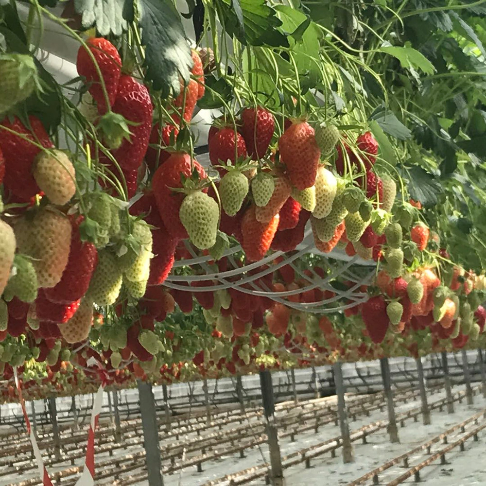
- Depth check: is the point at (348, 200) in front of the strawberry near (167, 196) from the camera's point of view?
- no
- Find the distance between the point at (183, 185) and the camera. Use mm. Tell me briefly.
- The range from the camera to the point at (183, 185) is 803 mm.
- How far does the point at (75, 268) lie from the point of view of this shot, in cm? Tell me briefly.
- The camera sees the point at (75, 268) at a depth of 69.6 cm.
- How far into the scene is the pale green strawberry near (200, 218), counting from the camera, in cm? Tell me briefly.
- The pale green strawberry near (200, 218) has a depth from the camera of 78.3 cm.
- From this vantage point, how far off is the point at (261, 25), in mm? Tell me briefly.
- The point at (261, 25) appears at a camera distance of 805 mm.
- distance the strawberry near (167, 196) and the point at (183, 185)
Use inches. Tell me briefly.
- Straight-line distance, the strawberry near (167, 196) to the point at (183, 185): 0.6 in.
